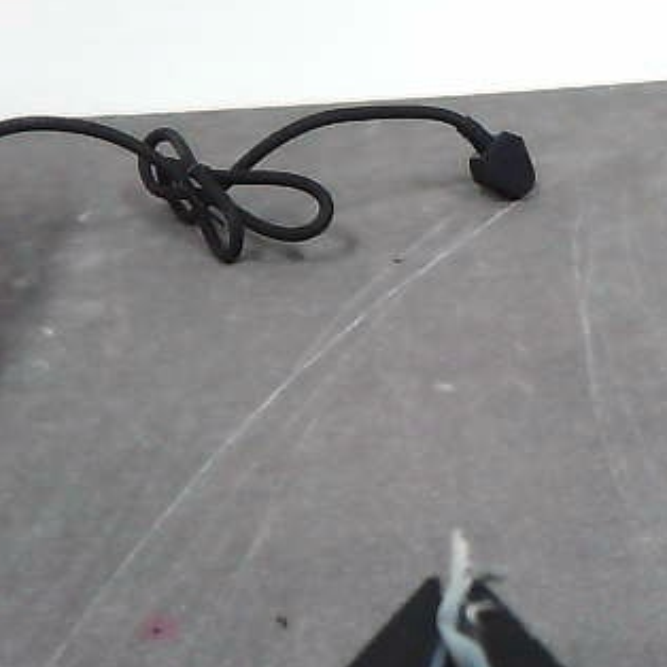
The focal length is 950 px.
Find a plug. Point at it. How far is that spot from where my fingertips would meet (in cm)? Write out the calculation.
Where the fingertips would meet: at (455, 600), depth ≈ 13.4 cm
Plug: at (504, 168), depth ≈ 55.0 cm
Ahead = object depth - fingertip depth = 55.0 - 13.4 = 41.6 cm
Right of the fingertips ≈ 2.8 cm
Down from the fingertips ≈ -16.8 cm
Distance = sqrt(ahead^2 + right^2 + down^2) = sqrt(41.6^2 + 2.8^2 + (-16.8)^2) = 45.0 cm
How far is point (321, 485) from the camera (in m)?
0.338
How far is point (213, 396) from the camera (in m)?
0.387
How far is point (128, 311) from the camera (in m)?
0.451
